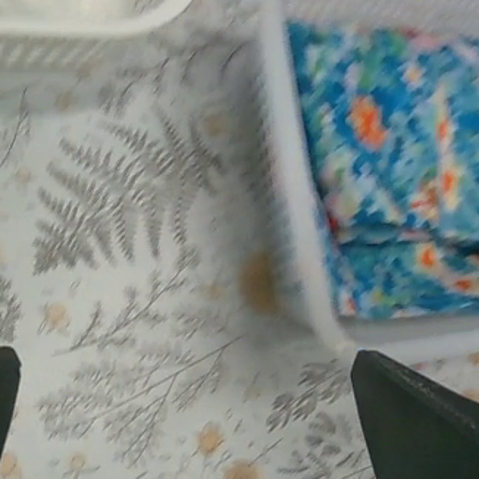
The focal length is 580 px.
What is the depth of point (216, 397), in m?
0.398
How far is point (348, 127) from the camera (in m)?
0.376
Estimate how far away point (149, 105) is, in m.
0.404
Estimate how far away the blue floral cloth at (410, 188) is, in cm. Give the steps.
True size ≈ 20.6 cm
Endpoints: (407, 31), (414, 313)
Size in pixels = √((414 - 407)² + (313 - 31)²) = 282 px
Depth = focal length · true size / size in pixels = 580 · 20.6 / 282 = 42.4 cm
